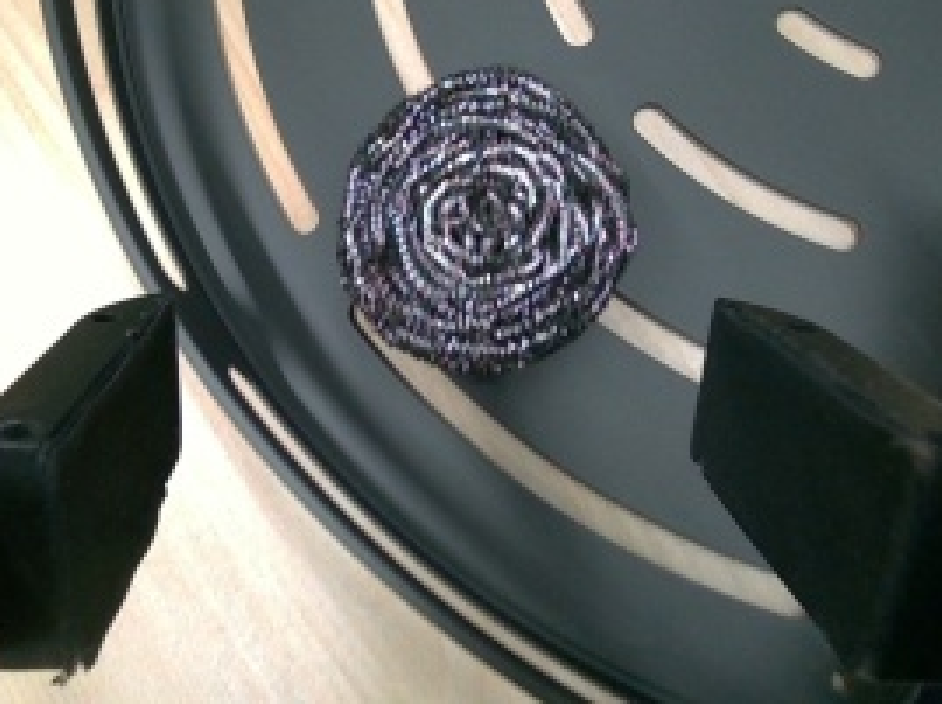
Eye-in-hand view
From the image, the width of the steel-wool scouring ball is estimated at 5.7 centimeters.
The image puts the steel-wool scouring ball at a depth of 14.2 centimeters.
